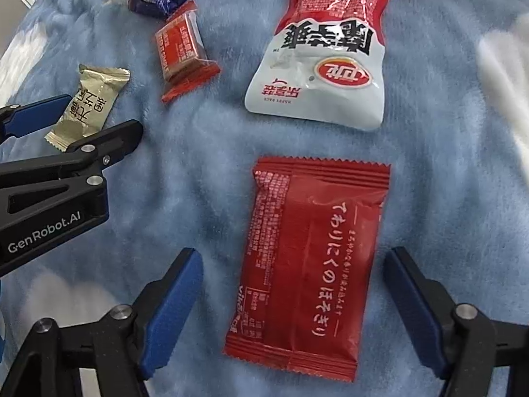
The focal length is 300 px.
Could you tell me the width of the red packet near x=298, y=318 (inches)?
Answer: Approx. 1.9 inches.
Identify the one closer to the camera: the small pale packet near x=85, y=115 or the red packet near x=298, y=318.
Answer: The red packet.
